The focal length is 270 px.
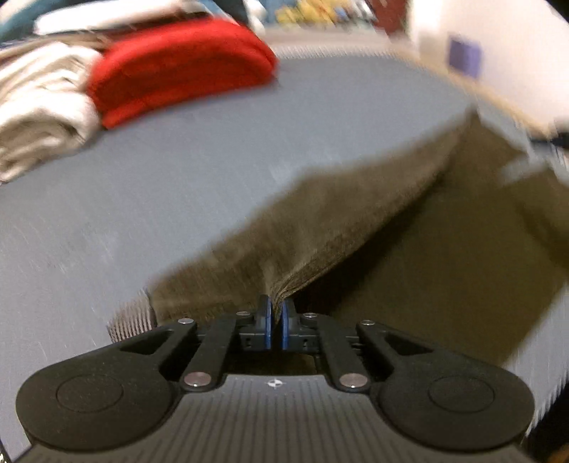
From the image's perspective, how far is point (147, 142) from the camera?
0.487 m

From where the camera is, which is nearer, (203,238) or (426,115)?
(203,238)

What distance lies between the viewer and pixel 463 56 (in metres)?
0.788

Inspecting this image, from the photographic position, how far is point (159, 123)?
1.824 ft

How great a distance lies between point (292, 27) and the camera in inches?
41.61

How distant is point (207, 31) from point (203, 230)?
1.714ft

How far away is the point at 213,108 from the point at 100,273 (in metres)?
0.477

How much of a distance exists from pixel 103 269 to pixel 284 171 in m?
0.275

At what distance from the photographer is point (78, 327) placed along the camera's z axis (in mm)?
216

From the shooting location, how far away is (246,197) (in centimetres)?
33.3

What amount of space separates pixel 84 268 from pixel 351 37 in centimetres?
135.6

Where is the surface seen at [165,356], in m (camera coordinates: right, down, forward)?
(-0.033, 0.034, 0.067)

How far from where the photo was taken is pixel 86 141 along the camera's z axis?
0.543m

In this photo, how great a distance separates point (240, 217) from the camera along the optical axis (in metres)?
0.307

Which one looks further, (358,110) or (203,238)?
(358,110)

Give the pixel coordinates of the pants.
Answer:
(337,220)

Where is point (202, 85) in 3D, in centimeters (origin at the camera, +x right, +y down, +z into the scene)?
(-20.2, -40.4, 58.9)
